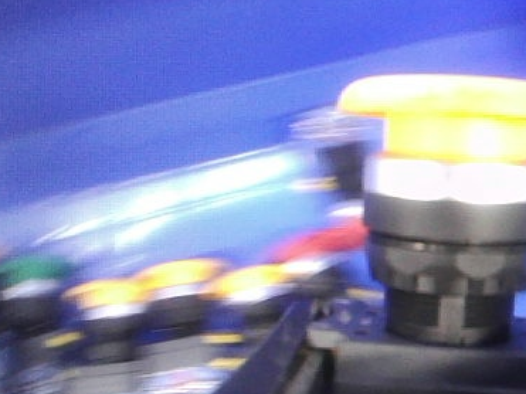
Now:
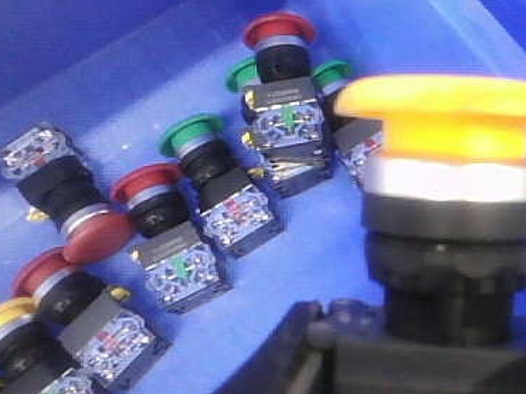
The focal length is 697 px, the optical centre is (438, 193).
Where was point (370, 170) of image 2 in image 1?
moved
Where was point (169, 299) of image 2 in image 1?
hidden
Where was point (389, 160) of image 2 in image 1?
moved
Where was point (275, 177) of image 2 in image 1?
out of view
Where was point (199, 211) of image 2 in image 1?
hidden
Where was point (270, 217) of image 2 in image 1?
hidden
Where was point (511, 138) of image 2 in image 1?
moved
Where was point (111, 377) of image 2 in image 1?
hidden
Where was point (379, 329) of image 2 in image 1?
on the gripper
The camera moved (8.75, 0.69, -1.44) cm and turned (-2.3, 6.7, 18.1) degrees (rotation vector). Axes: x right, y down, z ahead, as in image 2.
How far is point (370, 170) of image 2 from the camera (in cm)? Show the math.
Match in image 1: it moved, so can't triangulate
Estimated depth ≈ 10.8 cm
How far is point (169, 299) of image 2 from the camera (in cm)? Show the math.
Match in image 1: hidden, so can't triangulate
Estimated depth ≈ 36.5 cm
